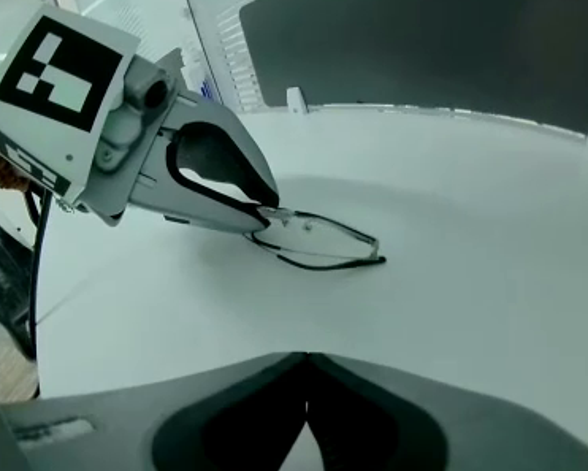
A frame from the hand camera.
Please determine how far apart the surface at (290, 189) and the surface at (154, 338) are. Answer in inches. 7.9 in
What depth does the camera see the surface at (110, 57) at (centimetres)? 10.1 cm
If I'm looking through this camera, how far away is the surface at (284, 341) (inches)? 5.6 in
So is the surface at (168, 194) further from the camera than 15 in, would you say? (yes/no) no
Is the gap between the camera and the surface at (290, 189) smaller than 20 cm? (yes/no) no
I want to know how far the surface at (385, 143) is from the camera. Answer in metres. 0.295 m
